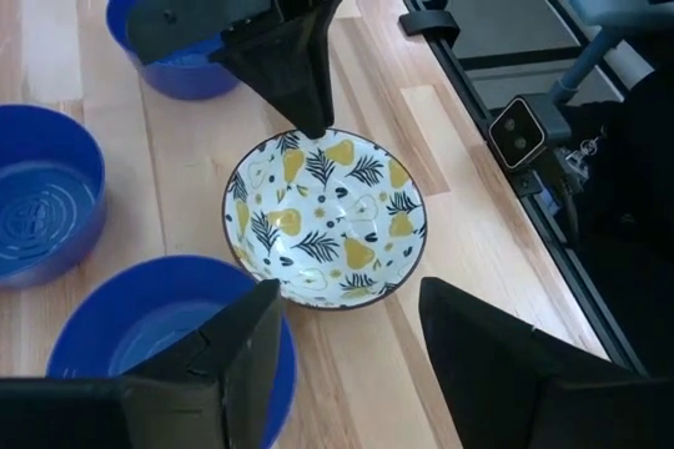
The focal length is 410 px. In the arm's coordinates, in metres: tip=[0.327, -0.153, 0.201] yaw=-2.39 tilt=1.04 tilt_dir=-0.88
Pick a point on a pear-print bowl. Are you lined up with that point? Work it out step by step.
Pear-print bowl: at (323, 207)
Spot straight below the gripper: (310, 434)
Gap right in the picture ~ 0.004 m
Gap up in the picture ~ 0.132 m
Picture right, in the arm's axes = (cos(yaw), sin(yaw)) = (cos(-2.39), sin(-2.39)) = (-0.731, -0.683)
Picture up, in the arm's axes = (-sin(yaw), cos(yaw)) = (0.683, -0.731)
Move = gap right * picture right + gap up * picture up = 0.004 * (-0.731, -0.683) + 0.132 * (0.683, -0.731) = (0.087, -0.099) m
Target = tip + move = (0.327, -0.153) + (0.087, -0.099) = (0.414, -0.252) m
Length of the move = sqrt(0.087**2 + (-0.099)**2) = 0.132 m
Lined up (within 0.02 m)? 0.132 >= 0.02, so no
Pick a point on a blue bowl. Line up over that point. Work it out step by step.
Blue bowl: at (10, 210)
Spot straight below the gripper: (310, 434)
Gap right in the picture ~ -0.207 m
Gap up in the picture ~ 0.125 m
Picture right, in the arm's axes = (cos(yaw), sin(yaw)) = (cos(-2.39), sin(-2.39)) = (-0.731, -0.683)
Picture up, in the arm's axes = (-sin(yaw), cos(yaw)) = (0.683, -0.731)
Move = gap right * picture right + gap up * picture up = -0.207 * (-0.731, -0.683) + 0.125 * (0.683, -0.731) = (0.237, 0.050) m
Target = tip + move = (0.327, -0.153) + (0.237, 0.050) = (0.564, -0.103) m
Length of the move = sqrt(0.237**2 + 0.050**2) = 0.242 m
Lined up before the move (within 0.02 m)? 0.242 >= 0.02, so no
